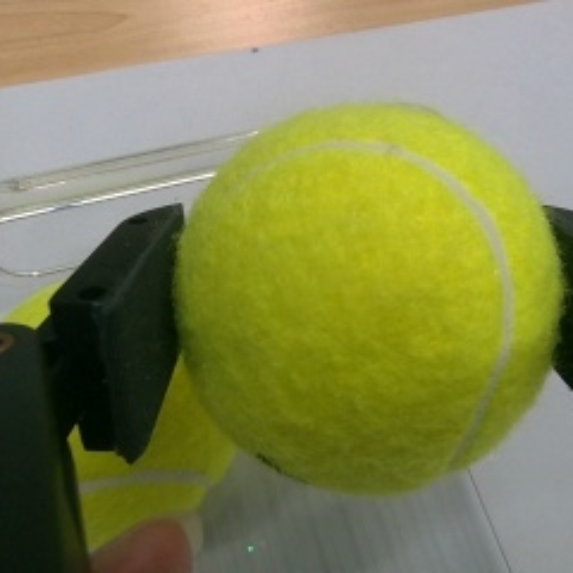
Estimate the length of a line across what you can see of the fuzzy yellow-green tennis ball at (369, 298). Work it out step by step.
True size ≈ 6.6 cm
Endpoints: (175, 298), (562, 298)
Apparent size = 562 - 175 = 387 px
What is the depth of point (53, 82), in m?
0.227
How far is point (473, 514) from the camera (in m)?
0.164
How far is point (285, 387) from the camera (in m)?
0.081
